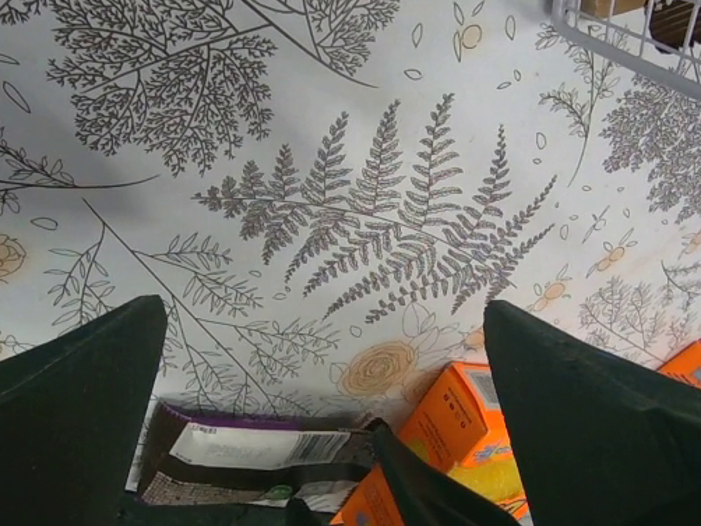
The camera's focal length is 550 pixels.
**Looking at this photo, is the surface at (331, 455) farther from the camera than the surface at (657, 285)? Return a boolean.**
false

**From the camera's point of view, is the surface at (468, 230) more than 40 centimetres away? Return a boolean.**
false

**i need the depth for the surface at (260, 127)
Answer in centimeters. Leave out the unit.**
16.2

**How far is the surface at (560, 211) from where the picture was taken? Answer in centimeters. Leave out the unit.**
24.3

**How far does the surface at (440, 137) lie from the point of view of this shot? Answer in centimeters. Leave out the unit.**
19.1

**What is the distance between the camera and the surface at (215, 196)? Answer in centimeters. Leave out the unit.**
17.2

